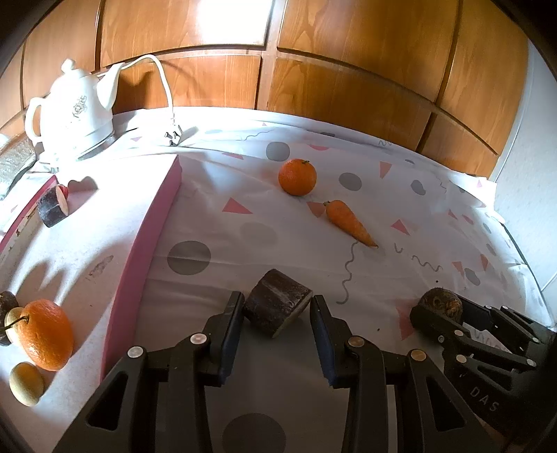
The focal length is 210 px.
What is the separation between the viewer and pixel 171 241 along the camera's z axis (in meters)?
0.140

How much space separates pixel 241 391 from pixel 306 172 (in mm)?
185

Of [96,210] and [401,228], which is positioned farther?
[401,228]

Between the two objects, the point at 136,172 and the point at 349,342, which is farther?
the point at 136,172

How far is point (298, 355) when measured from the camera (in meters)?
0.103

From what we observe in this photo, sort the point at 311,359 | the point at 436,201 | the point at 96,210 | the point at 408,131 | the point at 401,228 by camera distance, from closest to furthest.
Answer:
the point at 311,359
the point at 96,210
the point at 401,228
the point at 436,201
the point at 408,131

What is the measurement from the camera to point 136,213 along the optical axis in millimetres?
151

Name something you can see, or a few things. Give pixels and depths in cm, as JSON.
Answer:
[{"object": "pink-edged tray", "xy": [139, 251], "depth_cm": 10.3}, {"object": "tangerine", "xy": [297, 176], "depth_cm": 19.6}, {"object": "carrot", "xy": [350, 223], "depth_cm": 18.2}, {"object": "dark beet chunk", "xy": [277, 312], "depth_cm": 9.8}]

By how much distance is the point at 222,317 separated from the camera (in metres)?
0.092

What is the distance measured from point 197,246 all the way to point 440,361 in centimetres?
19.9

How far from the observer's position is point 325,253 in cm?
16.2

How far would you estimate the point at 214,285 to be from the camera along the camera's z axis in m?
0.124

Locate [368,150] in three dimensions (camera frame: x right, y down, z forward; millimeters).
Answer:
(169, -168, 338)

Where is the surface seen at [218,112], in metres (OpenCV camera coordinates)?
(-0.101, -0.228, 0.314)

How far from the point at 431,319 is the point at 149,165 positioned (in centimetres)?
26.8

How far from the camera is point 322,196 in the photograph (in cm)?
22.0

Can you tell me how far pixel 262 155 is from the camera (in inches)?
9.76

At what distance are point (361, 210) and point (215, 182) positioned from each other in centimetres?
15.5
